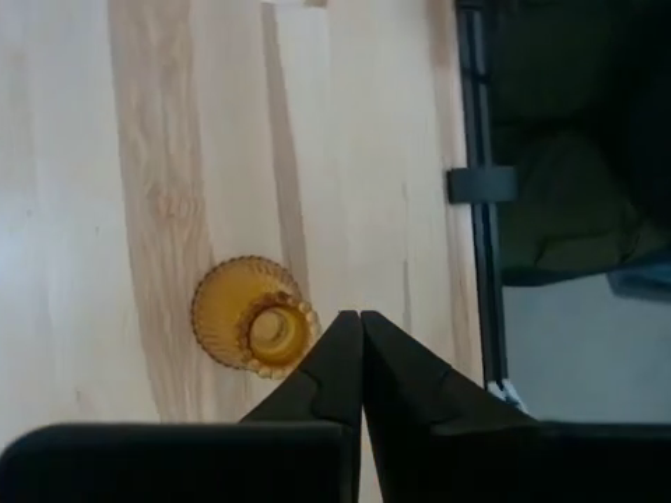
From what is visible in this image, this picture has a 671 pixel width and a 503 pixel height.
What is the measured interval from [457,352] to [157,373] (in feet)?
0.683

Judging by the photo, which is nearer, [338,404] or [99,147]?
[338,404]

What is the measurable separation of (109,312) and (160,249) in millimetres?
46

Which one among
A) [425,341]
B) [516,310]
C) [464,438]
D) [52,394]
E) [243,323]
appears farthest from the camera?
[516,310]

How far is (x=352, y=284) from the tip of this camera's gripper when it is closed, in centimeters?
20.0

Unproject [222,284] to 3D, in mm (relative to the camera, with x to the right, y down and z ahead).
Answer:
(-64, 19, 256)

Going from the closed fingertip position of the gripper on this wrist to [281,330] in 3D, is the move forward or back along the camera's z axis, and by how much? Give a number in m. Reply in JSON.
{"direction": "forward", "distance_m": 0.094}

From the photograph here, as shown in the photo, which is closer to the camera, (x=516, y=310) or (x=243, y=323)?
(x=243, y=323)

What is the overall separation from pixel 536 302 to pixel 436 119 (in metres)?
0.196

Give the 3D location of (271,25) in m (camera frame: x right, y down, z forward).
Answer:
(-0.043, -0.150, 0.301)

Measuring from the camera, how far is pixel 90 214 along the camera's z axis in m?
0.258

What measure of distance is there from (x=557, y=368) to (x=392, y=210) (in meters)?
0.218

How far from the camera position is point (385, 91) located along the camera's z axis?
325 millimetres

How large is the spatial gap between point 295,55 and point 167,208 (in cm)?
13.4

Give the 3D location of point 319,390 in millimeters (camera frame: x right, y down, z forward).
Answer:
(-2, 20, 66)

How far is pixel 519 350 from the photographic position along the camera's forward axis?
1.227 ft

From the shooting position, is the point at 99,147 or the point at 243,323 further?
the point at 99,147

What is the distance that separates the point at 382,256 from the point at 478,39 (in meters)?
0.175

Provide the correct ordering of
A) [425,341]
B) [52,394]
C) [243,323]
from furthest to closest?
[425,341]
[52,394]
[243,323]

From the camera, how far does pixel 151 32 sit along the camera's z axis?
27.5 cm

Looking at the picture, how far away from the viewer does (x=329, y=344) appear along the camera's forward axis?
8.4 cm

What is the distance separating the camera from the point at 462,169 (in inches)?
13.22

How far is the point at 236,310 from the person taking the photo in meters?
0.206

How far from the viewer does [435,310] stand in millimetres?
330

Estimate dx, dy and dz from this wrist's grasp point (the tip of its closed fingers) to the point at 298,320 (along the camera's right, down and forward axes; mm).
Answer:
(-24, 11, 98)

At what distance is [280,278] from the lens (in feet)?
0.866

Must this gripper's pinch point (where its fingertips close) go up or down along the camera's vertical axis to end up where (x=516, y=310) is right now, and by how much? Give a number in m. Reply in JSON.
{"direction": "down", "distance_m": 0.030}
